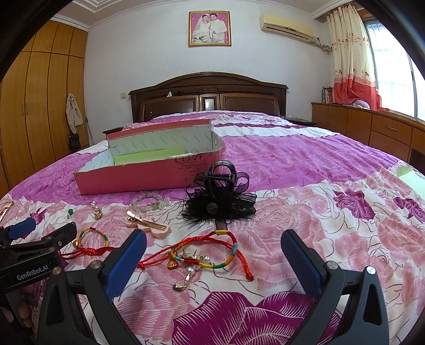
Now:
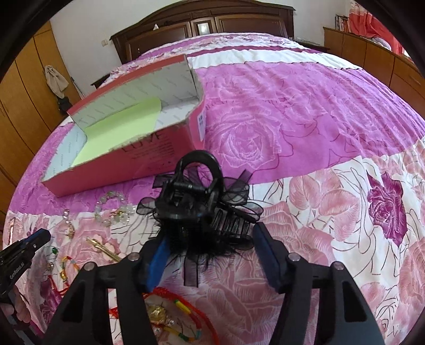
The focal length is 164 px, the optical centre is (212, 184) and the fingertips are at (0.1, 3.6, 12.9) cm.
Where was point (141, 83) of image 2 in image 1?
[175, 133]
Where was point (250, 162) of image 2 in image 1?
[252, 182]
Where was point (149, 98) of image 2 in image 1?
[177, 146]
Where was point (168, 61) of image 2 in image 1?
[197, 122]
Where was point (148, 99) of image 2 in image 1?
[176, 147]
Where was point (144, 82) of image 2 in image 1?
[177, 133]
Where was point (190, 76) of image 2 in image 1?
[210, 136]
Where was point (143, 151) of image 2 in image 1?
[188, 164]
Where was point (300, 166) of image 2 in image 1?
[283, 183]
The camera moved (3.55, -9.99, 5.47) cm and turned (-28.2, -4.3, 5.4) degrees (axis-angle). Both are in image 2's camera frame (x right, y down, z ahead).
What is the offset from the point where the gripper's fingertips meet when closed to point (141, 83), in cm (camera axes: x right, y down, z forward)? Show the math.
Same point in image 1: (175, 133)
Lens distortion: too large to triangulate
Depth by eye ≈ 21.0 cm
Right of the camera ≈ -11.6 cm
Down from the camera ≈ -16.5 cm
Offset = (right, down, depth) − fingertips = (-11.6, -16.5, 21.0) − (0.1, 3.6, 12.9) = (-11.7, -20.1, 8.1) cm
If I closed now, would that point be between the fingertips? no
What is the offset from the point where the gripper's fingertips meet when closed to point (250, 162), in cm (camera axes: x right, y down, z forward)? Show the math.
Same point in image 1: (252, 182)
Lens distortion: small
With the camera's turn undone = (252, 182) rotated by (28.2, 4.3, -5.4) degrees = (268, 87)
Shift in y = 87 − 162 = -75 px
Pixels from centre = 87 − 184 = -97 px
Depth = (focal length × move down − pixels from centre × move ahead) ÷ shift = (164 × (-9.99) − (-97) × 5.47) ÷ (-75) = (-1638.36 − (-530.59)) ÷ (-75) = -1107.77 ÷ (-75) = 14.8 cm
Right of the camera = (x − centre x) × depth ÷ focal length = (250 − 212) × 14.8 ÷ 164 = 3.4 cm
Down from the camera = (y − centre y) × depth ÷ focal length = (162 − 184) × 14.8 ÷ 164 = -2.0 cm
Offset = (right, down, depth) − fingertips = (3.4, -2.0, 14.8) − (0.1, 3.6, 12.9) = (3.3, -5.6, 1.9) cm
If I closed now, would that point be between the fingertips? no
